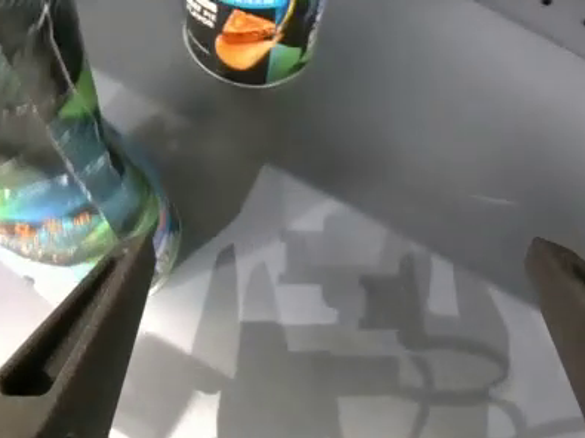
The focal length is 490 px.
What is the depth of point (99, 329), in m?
0.10
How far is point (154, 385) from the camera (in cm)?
21.7
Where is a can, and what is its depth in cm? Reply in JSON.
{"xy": [249, 37], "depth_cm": 21.8}
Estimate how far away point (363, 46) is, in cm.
28.8
